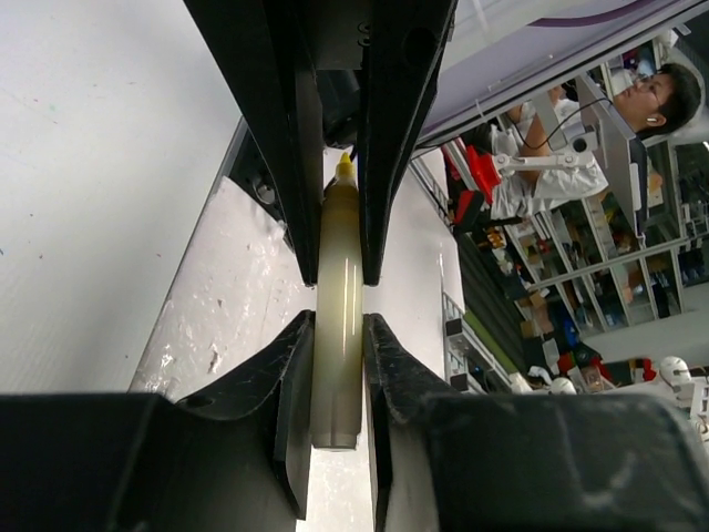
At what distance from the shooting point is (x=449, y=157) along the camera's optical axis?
133.8cm

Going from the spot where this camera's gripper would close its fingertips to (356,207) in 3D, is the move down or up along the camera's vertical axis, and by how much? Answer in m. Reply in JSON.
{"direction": "up", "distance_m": 0.038}

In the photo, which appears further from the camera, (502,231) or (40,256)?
(502,231)

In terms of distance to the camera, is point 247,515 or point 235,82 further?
point 235,82

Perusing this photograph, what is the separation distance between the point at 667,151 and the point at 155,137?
4.600 meters

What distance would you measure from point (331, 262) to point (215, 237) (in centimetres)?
25.5

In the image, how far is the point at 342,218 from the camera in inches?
5.66

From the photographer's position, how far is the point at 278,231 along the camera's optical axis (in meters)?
0.444

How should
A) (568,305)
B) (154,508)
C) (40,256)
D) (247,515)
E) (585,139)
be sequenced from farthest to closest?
(568,305) → (585,139) → (40,256) → (247,515) → (154,508)

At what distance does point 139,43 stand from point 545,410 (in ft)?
1.425

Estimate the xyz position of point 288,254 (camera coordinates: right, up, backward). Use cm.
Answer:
(-7.1, 1.8, -44.8)

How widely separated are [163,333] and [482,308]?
3879 mm

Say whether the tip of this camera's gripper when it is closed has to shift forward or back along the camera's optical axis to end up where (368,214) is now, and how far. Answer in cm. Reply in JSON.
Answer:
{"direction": "back", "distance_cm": 2.0}

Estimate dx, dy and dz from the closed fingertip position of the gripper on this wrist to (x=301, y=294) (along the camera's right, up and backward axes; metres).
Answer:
(-0.051, -0.006, -0.296)

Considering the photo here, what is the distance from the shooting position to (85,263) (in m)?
0.263

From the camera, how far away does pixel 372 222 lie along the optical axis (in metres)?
0.131

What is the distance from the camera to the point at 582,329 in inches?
198.95

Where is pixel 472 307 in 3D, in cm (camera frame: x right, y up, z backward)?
(98.4, -30.2, -371.4)

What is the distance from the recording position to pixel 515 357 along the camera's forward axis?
14.529ft

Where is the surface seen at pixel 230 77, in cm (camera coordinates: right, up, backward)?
(-3.0, 4.7, -10.3)

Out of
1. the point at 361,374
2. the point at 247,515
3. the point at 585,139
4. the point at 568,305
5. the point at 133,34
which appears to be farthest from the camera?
the point at 568,305

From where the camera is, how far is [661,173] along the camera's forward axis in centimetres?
393.2

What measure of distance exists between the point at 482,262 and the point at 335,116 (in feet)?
14.284

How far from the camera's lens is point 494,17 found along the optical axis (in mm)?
344

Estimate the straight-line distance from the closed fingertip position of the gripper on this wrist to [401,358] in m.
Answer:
0.054

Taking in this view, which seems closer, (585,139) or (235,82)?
(235,82)

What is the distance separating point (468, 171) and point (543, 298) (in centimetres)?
396.4
